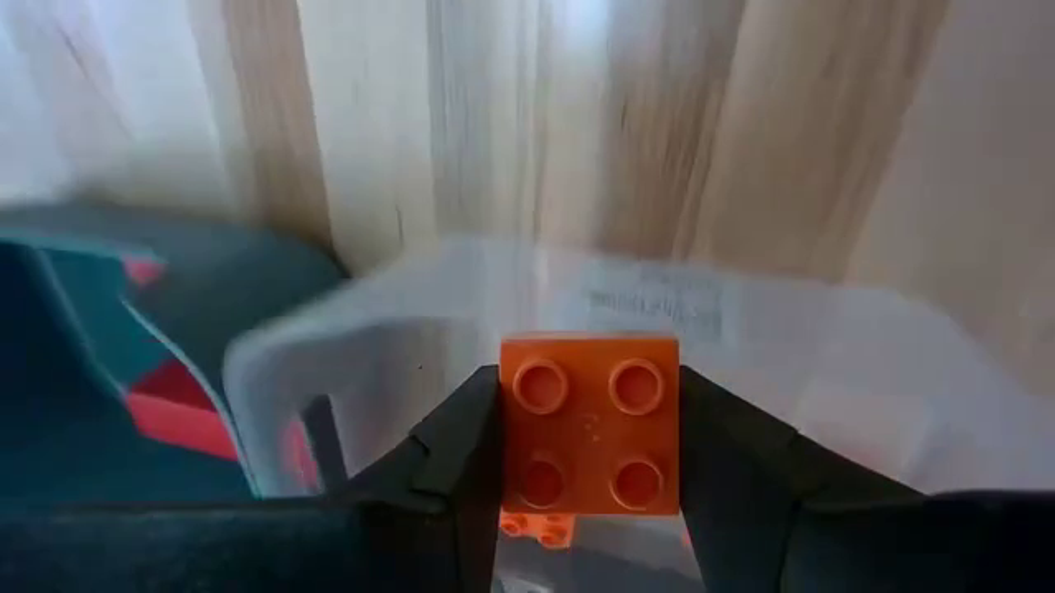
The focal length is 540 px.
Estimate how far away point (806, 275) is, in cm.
15.9
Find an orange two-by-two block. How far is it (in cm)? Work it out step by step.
Position in the image: (589, 437)
Edges: (589, 335), (589, 513)
Size in the image = 513 - 335 = 178 px
Physical size: about 3.1 cm
Distance = focal length * physical size / size in the image = 540 * 3.1 / 178 = 9.4 cm
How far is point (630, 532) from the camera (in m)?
0.230
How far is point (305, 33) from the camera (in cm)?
16.7
